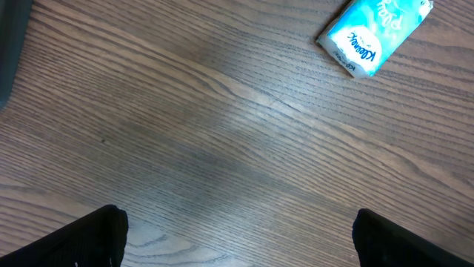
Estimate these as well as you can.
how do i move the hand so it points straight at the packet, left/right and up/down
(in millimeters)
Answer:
100 to the right, 59 up
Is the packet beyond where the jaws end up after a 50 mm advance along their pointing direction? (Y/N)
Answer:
Y
